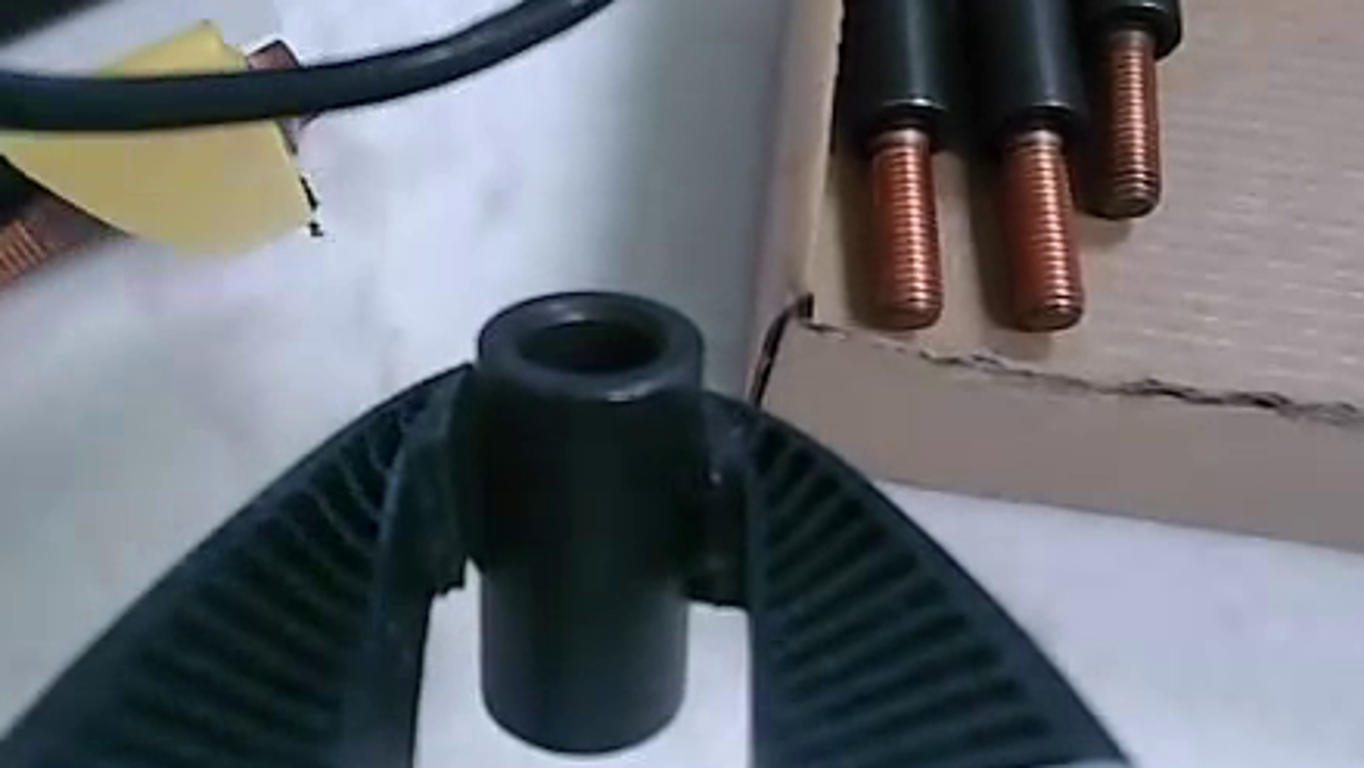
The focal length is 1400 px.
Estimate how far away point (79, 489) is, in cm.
19.9
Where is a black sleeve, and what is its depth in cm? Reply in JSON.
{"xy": [591, 533], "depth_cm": 11.9}
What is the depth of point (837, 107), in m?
0.231
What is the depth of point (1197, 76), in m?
0.239
